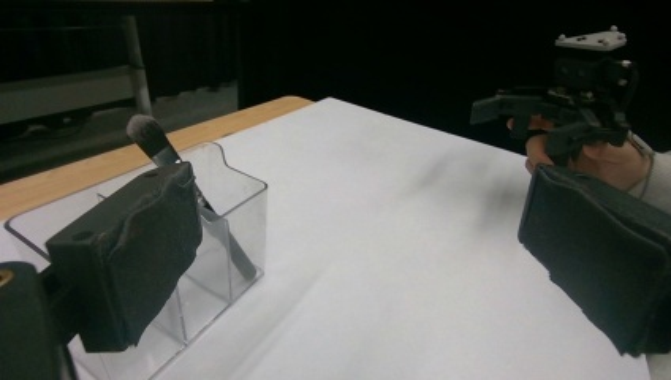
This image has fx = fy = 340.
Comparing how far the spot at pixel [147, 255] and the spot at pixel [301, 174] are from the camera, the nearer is the spot at pixel [147, 255].
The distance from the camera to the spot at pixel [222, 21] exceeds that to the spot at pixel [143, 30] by 0.427 meters.
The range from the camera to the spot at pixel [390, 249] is 0.334 meters.
